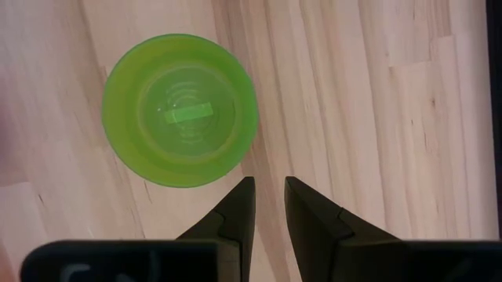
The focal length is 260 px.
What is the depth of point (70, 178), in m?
0.246
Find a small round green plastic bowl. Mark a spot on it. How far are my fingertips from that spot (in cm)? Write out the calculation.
Where the fingertips would meet: at (273, 186), depth ≈ 10.9 cm
Small round green plastic bowl: at (180, 113), depth ≈ 23.5 cm
Forward = object depth - fingertip depth = 23.5 - 10.9 = 12.6 cm
Right of the fingertips ≈ -7.3 cm
Down from the fingertips ≈ -4.6 cm
Straight-line distance = sqrt(forward^2 + right^2 + down^2) = sqrt(12.6^2 + (-7.3)^2 + (-4.6)^2) = 15.3 cm
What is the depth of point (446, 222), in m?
0.299
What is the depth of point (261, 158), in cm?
26.1
